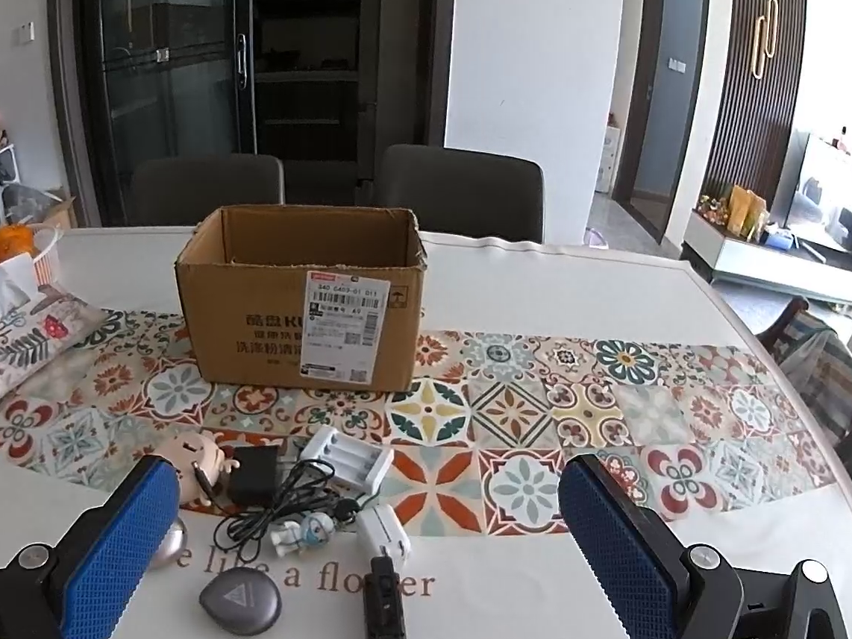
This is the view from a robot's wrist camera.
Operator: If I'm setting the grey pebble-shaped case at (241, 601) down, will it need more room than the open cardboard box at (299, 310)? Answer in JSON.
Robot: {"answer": "no"}
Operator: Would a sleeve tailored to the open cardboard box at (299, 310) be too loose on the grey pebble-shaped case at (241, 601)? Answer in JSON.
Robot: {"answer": "yes"}
